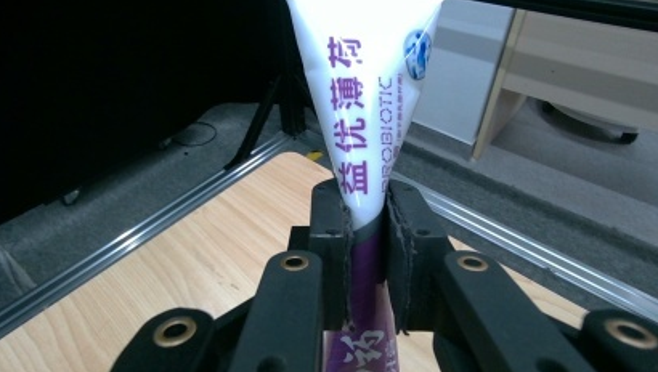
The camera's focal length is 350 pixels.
distance from camera to the tube at <369, 98>? No need to be exact.
Answer:
8 centimeters.
closer one? the spot at pixel <90, 247> / the spot at pixel <182, 175>
Answer:
The spot at pixel <90, 247>.
Could you work out the distance between the spot at pixel <182, 175> and the tube at <369, 98>? No need to be exact.
Answer:
152 centimeters.
Let me know the depth of the spot at pixel <438, 114>. No need to be exact.
Answer:
140 centimeters.
Would you say the spot at pixel <493, 214> sits under 200 centimeters away from the camera?
Answer:
Yes.
